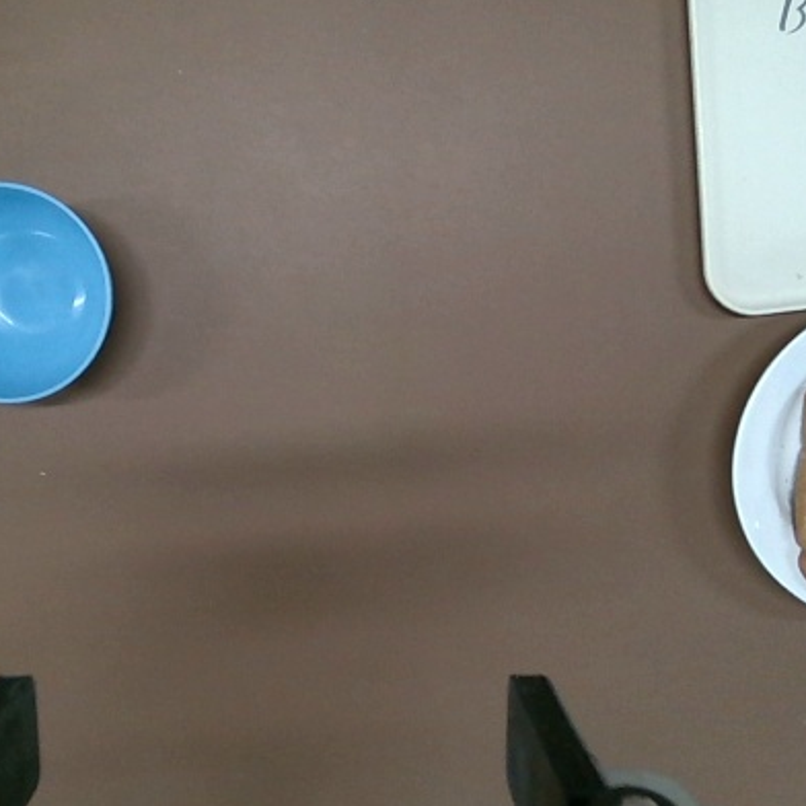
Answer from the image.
Relative to the gripper, the blue bowl at (3, 292) is on the left.
In the pointing direction, the distance still to close between the jaws and the blue bowl at (3, 292) is 36.8 cm.
